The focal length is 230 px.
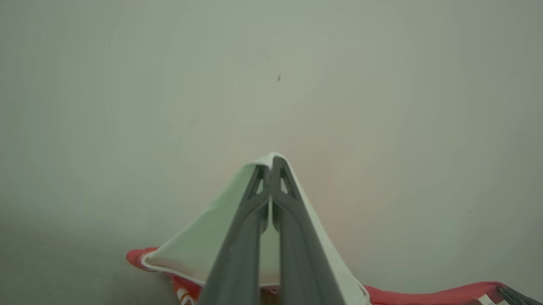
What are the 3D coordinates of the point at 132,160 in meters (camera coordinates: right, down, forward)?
(-0.186, 0.010, 0.295)

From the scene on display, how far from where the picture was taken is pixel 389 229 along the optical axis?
0.486m

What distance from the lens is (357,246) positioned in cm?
46.1

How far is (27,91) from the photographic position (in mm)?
245

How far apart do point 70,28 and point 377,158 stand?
1.579 feet

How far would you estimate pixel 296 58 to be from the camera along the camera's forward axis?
0.330 m

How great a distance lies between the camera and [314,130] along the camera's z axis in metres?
0.364

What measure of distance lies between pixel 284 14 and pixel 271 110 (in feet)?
0.431

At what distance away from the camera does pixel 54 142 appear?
0.264 m

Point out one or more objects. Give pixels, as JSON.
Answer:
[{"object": "garment", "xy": [426, 300]}]

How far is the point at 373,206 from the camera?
448mm

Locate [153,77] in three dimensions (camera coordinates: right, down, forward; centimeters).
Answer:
(-14.8, -9.5, 28.2)

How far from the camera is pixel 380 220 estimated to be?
468 mm

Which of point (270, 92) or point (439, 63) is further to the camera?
point (439, 63)

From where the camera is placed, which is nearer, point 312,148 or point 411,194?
point 312,148

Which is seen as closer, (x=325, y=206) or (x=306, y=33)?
(x=306, y=33)

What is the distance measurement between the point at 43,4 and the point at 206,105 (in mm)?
208

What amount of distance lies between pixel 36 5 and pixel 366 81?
1.450 feet
